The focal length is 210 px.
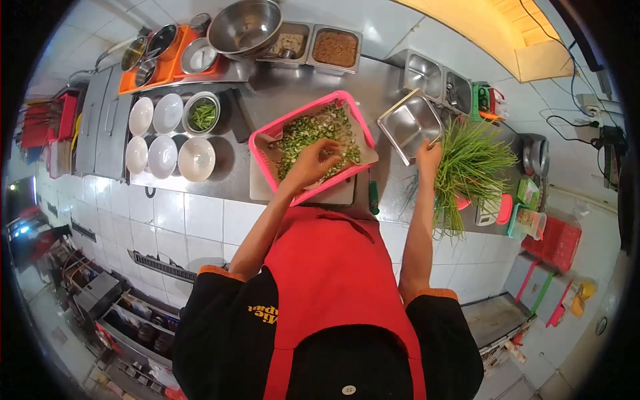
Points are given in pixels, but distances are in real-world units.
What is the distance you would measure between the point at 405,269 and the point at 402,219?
1.085 feet

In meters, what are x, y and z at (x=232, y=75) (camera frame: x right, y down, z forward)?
(-0.306, -0.447, 0.559)

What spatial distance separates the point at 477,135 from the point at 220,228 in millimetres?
1804

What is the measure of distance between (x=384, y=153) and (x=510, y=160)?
47.2 cm

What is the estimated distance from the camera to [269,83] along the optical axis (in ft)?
2.044

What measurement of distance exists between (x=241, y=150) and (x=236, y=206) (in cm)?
99.4

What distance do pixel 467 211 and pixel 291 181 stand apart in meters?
0.869

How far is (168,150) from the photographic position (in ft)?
1.897

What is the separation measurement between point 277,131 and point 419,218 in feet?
1.562

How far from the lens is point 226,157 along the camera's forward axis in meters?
0.646

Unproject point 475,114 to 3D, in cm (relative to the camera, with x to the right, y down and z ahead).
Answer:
(58.8, -34.3, 56.5)

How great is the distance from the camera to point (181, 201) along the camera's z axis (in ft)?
5.031

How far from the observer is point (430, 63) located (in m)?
0.552

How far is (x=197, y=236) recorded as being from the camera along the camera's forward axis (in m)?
1.594

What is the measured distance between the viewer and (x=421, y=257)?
441 millimetres

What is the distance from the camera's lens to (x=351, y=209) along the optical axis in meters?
0.713

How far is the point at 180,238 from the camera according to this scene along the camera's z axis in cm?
158.2

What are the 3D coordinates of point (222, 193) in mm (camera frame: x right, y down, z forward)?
(-350, -39, 671)
